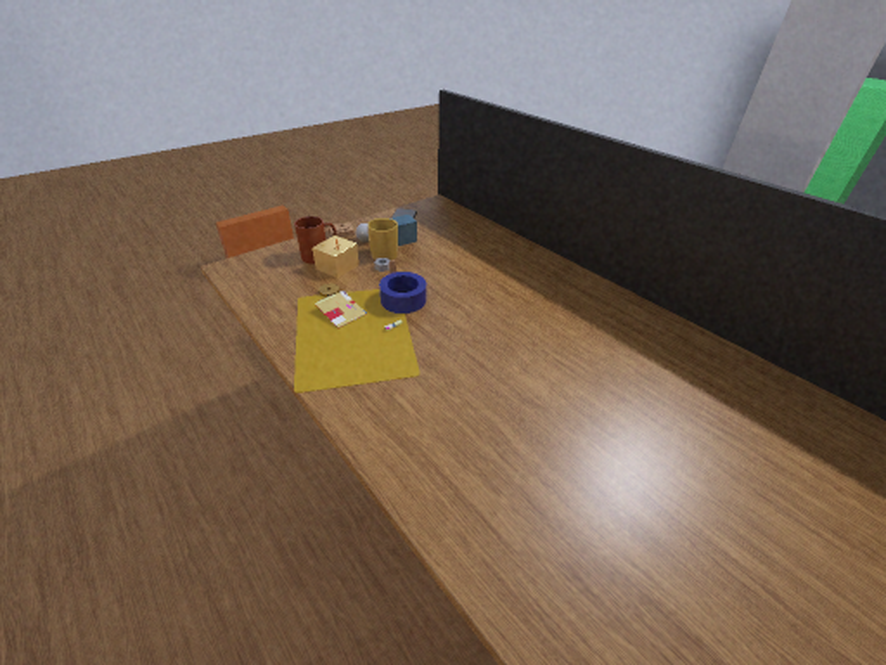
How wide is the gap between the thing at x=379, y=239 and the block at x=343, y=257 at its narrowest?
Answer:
46 mm
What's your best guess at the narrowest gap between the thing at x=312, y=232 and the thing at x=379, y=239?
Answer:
96 mm
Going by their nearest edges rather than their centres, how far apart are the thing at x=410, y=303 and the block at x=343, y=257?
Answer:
149 mm
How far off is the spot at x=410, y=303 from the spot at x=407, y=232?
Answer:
349 mm
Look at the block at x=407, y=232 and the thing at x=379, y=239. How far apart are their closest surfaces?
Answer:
23 mm
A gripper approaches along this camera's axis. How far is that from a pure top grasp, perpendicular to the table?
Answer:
51 degrees
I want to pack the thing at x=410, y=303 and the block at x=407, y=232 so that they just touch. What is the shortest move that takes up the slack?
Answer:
225 mm
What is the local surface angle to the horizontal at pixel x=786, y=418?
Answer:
0 degrees
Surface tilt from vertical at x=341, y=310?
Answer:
80 degrees
